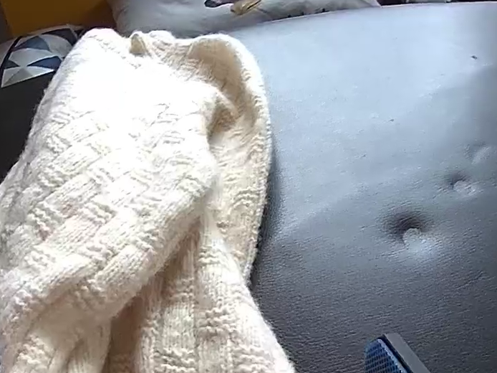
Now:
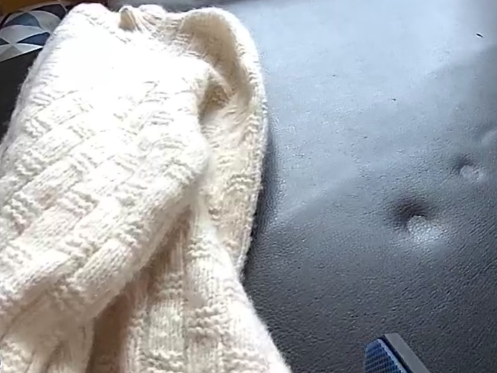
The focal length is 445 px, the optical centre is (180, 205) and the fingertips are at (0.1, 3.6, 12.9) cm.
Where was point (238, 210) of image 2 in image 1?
[244, 223]
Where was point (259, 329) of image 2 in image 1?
[264, 328]
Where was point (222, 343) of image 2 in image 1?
[230, 341]
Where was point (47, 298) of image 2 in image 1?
[70, 297]
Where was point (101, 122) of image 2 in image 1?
[117, 140]
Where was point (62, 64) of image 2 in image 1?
[78, 87]
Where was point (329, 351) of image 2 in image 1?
[330, 352]
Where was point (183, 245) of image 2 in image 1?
[194, 253]
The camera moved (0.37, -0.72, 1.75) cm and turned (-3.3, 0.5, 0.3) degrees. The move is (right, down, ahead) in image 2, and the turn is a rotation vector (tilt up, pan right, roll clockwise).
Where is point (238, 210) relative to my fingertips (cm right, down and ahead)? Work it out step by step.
Same point in image 1: (244, 223)
Lens distortion: small
With the camera's turn undone = (244, 223) rotated by (3.3, -0.5, -0.3) degrees = (240, 197)
Shift in y = 197 - 210 = -13 px
Pixels from centre = 197 - 205 = -8 px
Depth = (focal length · move down - pixels from centre · move ahead) / shift = (445 · (-0.72) - (-8) · 1.75) / (-13) = (-320.4 - (-14)) / (-13) = -306.4 / (-13) = 23.6 cm
Right of the camera = (x - centre x) · depth / focal length = (238 - 180) · 23.6 / 445 = 3.1 cm
Down from the camera = (y - centre y) · depth / focal length = (210 - 205) · 23.6 / 445 = 0.3 cm
From the fingertips = (right, down, depth) - fingertips = (3.1, 0.3, 23.6) - (0.1, 3.6, 12.9) = (3.0, -3.3, 10.7) cm
Between the fingers? no
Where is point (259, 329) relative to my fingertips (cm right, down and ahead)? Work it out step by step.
Same point in image 1: (264, 328)
Lens distortion: small
With the camera's turn undone = (264, 328) rotated by (3.3, -0.5, -0.3) degrees = (259, 300)
Shift in y = 300 - 329 = -29 px
Pixels from centre = 300 - 205 = 95 px
Depth = (focal length · move down - pixels from centre · move ahead) / shift = (445 · (-0.72) - 95 · 1.75) / (-29) = (-320.4 - 166.25) / (-29) = -486.65 / (-29) = 16.8 cm
Right of the camera ≈ 3.1 cm
Down from the camera ≈ 4.9 cm
From the fingertips = (right, down, depth) - fingertips = (3.1, 4.9, 16.8) - (0.1, 3.6, 12.9) = (3.0, 1.3, 3.9) cm
Between the fingers? no
